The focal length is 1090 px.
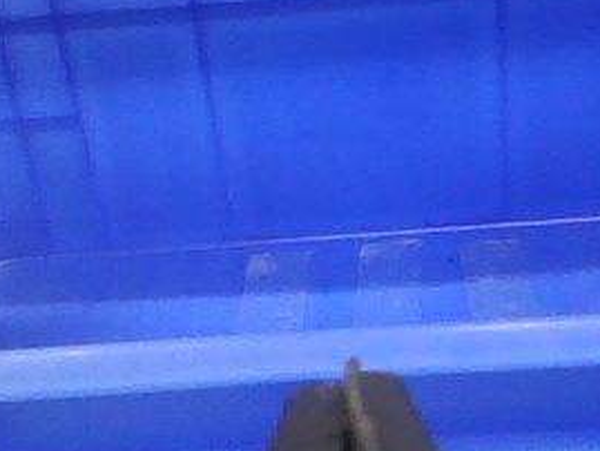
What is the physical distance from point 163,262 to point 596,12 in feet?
0.78

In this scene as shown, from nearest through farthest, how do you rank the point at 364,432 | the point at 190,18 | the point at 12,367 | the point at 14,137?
1. the point at 364,432
2. the point at 12,367
3. the point at 190,18
4. the point at 14,137

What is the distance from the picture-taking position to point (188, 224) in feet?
1.79

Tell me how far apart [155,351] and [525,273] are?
315 mm

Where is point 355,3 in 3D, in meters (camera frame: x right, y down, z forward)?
(0.025, -0.100, 0.485)

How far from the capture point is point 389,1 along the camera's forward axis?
0.48m

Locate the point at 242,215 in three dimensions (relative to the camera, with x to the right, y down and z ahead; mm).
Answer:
(-29, -5, 543)

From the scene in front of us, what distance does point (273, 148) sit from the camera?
1.718ft

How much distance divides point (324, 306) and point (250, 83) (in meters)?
0.11

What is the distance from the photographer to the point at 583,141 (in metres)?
0.51

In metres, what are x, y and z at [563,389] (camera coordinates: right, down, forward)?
(0.051, 0.031, 0.210)

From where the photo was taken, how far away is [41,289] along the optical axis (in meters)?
0.54

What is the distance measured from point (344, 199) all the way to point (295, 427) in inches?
17.10

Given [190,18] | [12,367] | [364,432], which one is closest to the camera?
[364,432]

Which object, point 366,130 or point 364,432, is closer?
point 364,432

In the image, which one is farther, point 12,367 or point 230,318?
point 230,318

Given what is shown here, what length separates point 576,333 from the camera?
204 millimetres

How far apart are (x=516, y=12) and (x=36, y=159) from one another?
23.9 cm

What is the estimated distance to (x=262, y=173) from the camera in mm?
531

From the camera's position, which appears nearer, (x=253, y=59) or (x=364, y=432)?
(x=364, y=432)

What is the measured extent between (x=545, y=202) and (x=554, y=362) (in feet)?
1.11

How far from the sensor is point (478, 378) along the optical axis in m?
0.21

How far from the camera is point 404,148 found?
0.52 metres
